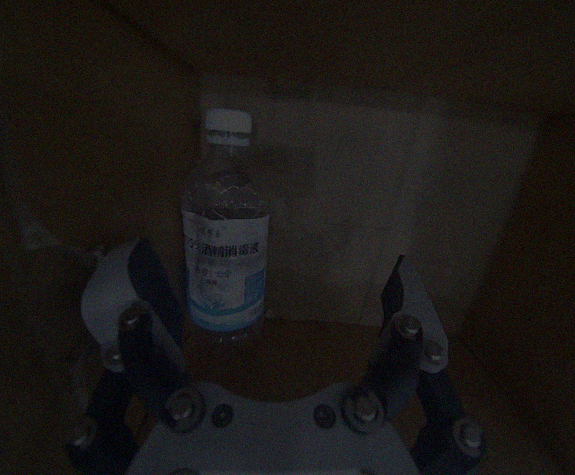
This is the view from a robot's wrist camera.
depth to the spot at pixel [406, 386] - 2.7 in
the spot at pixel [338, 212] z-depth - 9.6 in
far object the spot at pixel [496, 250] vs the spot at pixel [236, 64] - the spot at pixel [496, 250]
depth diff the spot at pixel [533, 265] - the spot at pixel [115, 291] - 5.2 in
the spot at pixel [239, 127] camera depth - 6.1 in
